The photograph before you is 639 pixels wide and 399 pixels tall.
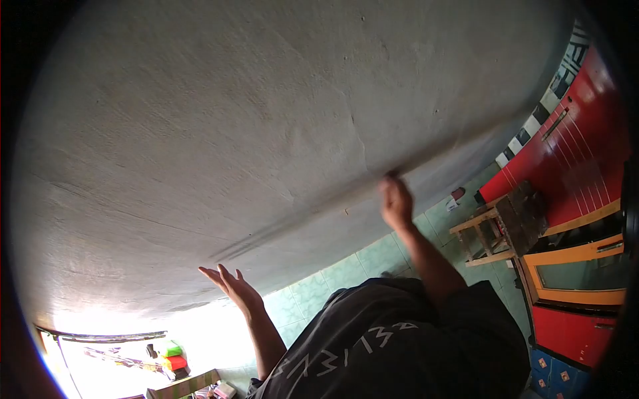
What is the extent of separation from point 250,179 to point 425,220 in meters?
1.37

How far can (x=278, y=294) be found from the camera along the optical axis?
153.2cm

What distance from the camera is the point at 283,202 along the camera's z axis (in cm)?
36.4

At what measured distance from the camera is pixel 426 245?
419mm

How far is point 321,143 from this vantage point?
0.27 m

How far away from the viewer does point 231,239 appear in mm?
401

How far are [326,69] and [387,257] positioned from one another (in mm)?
1369

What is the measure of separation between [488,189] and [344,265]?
3.781 ft

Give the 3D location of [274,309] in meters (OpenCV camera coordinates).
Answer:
(-0.412, 0.862, 1.534)

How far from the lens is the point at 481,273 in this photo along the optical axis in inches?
42.18

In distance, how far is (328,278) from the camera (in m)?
1.44

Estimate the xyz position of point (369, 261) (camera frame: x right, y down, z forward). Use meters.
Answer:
(0.327, 0.392, 1.413)

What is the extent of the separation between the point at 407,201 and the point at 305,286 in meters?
1.24

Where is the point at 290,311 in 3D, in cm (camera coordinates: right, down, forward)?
(-26.0, 82.6, 145.9)

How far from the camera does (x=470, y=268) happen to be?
112.2 centimetres

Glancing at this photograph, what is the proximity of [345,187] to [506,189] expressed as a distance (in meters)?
1.05

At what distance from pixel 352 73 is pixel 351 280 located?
1.40m

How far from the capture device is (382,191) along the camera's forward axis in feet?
1.56
